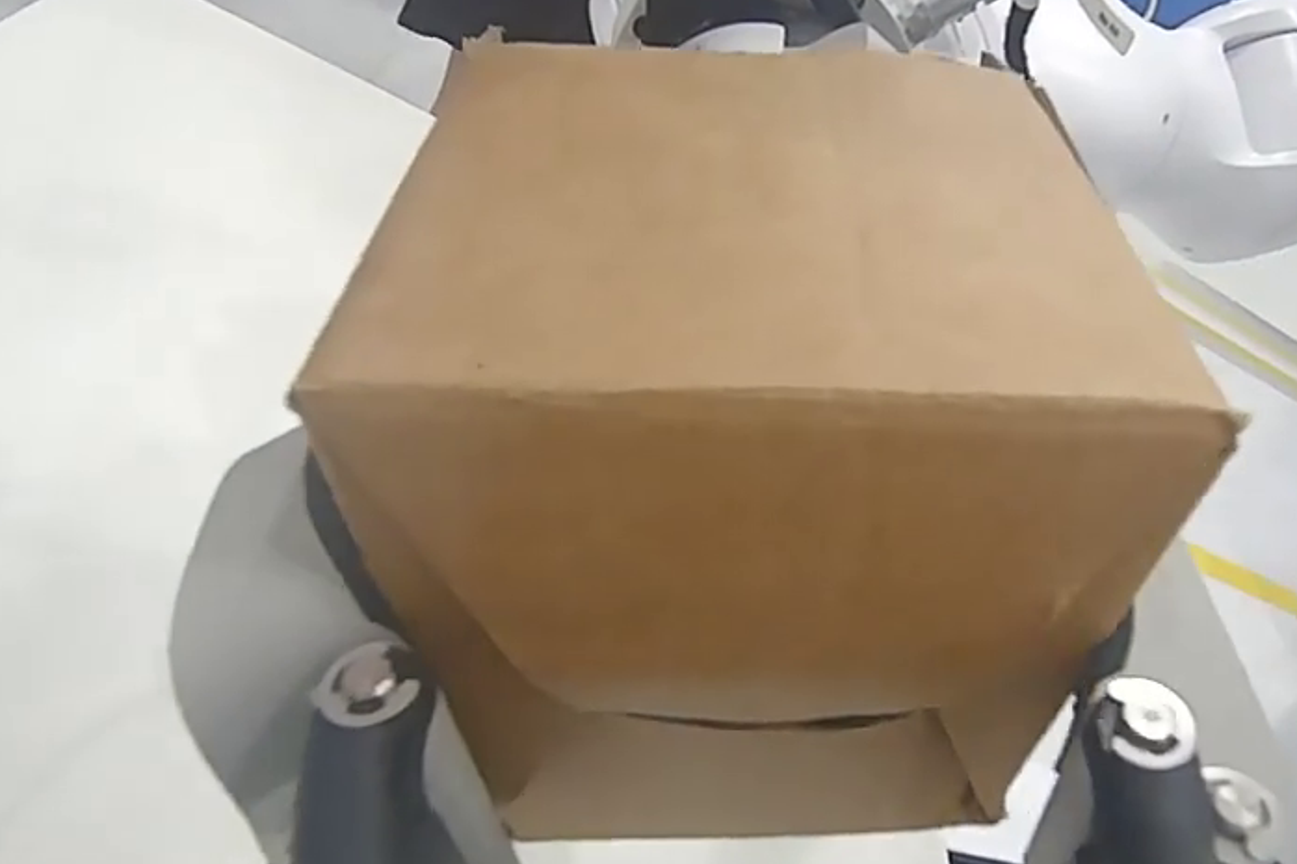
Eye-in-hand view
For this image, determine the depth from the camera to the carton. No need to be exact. ~3 in
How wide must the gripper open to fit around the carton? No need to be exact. ~3 in
